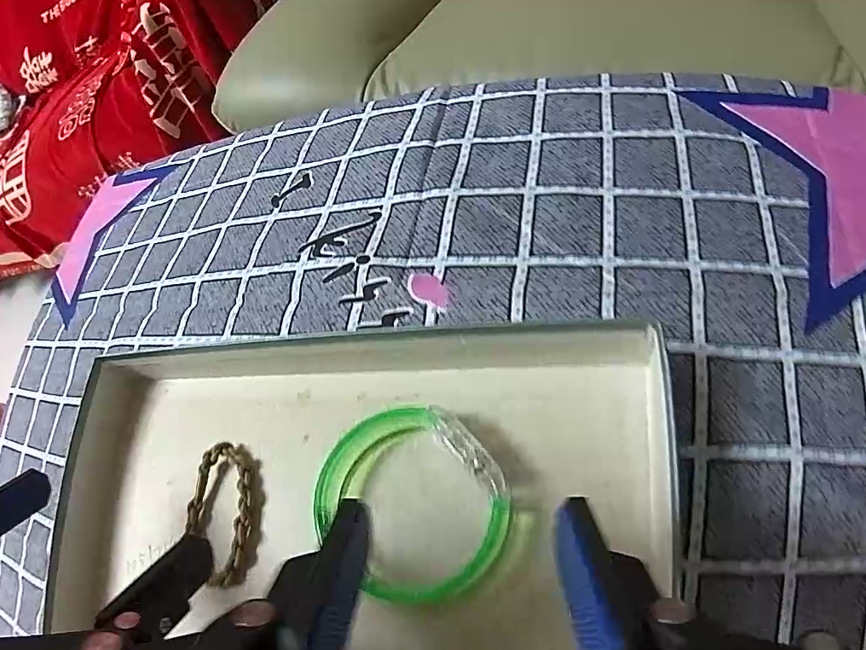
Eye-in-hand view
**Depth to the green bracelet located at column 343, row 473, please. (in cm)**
20.8

